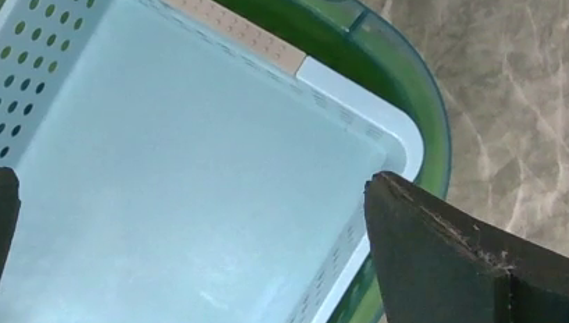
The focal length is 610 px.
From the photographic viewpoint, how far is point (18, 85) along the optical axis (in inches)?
12.74

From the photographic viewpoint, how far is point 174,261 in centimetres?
36.2

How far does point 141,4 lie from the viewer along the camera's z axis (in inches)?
13.98

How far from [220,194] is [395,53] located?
137mm

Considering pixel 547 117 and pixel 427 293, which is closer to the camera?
pixel 427 293

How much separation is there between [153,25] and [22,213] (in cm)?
14.6

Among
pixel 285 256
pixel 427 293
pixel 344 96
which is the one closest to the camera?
pixel 427 293

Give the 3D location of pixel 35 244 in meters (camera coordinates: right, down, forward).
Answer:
(-0.157, 0.052, 0.371)

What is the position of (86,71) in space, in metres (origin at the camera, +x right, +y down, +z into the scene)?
(-0.124, -0.056, 0.363)

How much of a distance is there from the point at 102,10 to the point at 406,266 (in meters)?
0.291

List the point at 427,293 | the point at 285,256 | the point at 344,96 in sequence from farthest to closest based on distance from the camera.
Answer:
the point at 285,256, the point at 344,96, the point at 427,293

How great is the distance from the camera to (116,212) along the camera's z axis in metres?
0.365

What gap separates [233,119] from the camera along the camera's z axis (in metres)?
0.355

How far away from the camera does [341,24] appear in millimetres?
286

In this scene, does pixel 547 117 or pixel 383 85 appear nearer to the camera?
pixel 383 85

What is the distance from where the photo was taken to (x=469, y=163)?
14.39 inches

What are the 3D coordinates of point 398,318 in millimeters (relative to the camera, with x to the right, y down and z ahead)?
(23, 32, 130)

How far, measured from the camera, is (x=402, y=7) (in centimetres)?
36.5

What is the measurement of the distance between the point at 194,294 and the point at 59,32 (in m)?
0.172

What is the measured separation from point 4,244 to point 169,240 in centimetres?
22.6

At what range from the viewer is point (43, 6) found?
0.303 m

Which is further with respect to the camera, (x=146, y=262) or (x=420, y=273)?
(x=146, y=262)

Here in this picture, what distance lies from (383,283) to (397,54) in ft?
0.526
